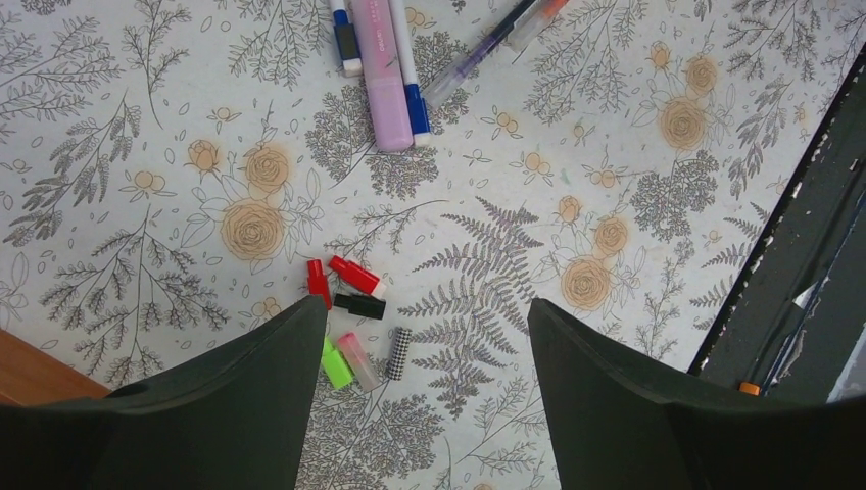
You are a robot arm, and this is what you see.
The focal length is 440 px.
Operator: Is the robot's tool lined up with the pink highlighter seen at column 376, row 77, allowing 20 mm of error? Format: JSON
Robot: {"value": false}
Operator: Along the tool's pointing axis, how far past the tip is the pink highlighter seen at column 376, row 77? Answer in millimetres. Format: JSON
Robot: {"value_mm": 182}
Operator: Distance the end effector must still advance to draw even with the caps seen at column 355, row 275? Answer in millimetres. Format: JSON
Robot: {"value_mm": 89}
Operator: Sideways distance, fingertips to the caps seen at column 355, row 275? Answer in millimetres. Format: JSON Positive means right.
Robot: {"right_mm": -49}
